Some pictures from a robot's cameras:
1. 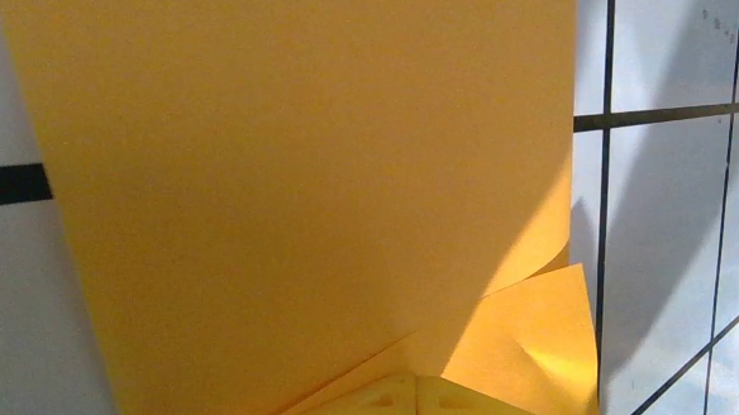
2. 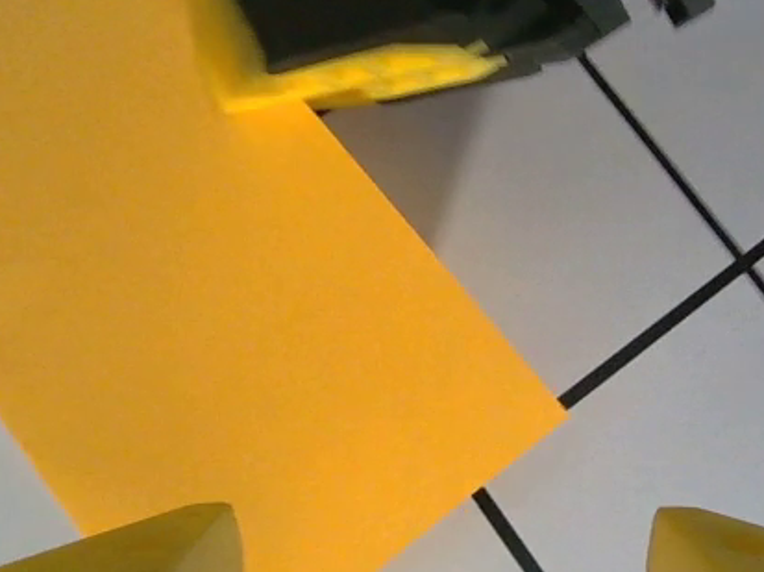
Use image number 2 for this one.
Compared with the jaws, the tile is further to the right in the image.
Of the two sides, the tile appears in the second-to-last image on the right.
